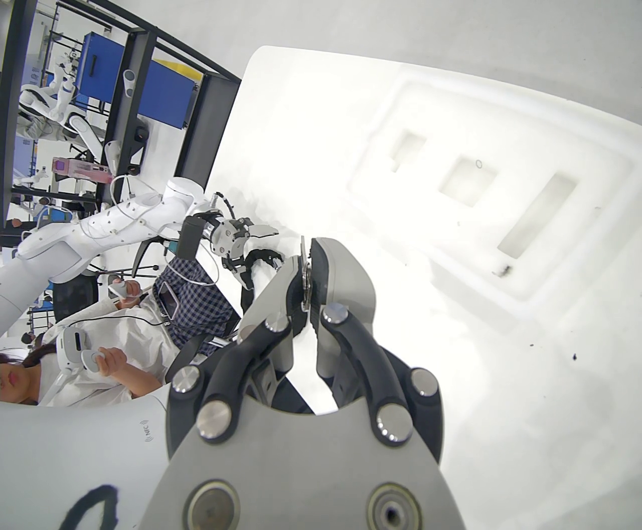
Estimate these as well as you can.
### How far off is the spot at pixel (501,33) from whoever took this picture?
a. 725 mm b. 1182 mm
a. 725 mm

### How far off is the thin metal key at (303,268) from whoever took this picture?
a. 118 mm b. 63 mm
a. 118 mm

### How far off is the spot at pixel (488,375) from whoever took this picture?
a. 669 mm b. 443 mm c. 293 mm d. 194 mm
c. 293 mm

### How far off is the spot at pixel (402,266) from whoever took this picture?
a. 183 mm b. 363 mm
b. 363 mm

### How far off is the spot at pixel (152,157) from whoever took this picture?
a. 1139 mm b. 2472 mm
b. 2472 mm

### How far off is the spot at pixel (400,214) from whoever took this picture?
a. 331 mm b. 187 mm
a. 331 mm

